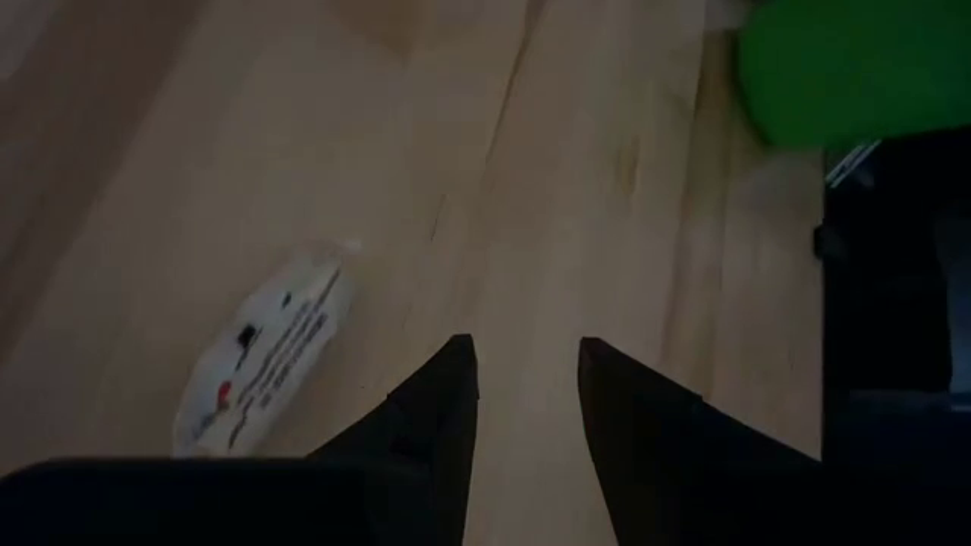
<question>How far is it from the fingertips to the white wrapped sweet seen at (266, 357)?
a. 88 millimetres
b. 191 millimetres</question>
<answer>a.</answer>
